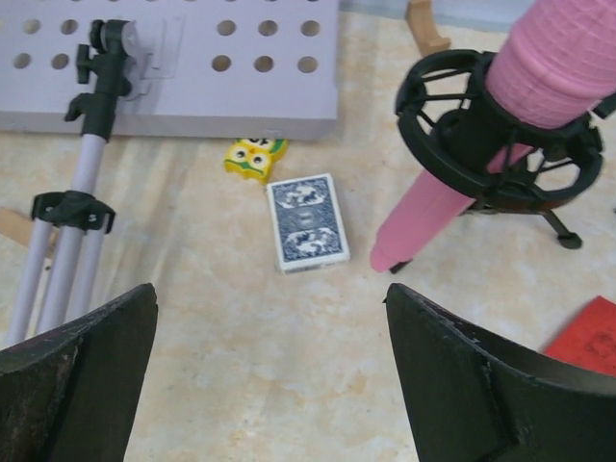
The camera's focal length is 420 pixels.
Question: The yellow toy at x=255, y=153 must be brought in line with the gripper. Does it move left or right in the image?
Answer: Right.

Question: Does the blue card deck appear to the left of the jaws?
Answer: No.

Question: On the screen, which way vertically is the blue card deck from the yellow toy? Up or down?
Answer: Down.

